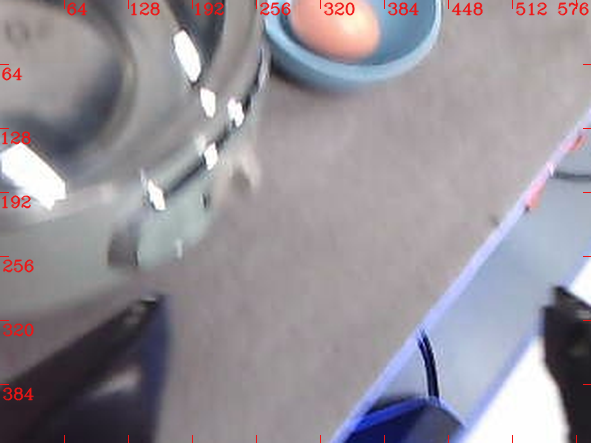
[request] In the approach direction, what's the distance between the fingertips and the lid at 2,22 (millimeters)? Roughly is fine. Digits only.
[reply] 306
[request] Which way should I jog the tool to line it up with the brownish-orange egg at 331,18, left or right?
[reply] left
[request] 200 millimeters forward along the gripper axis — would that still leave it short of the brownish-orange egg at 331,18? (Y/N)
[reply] Y.
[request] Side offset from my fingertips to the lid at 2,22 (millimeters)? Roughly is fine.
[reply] 182 left
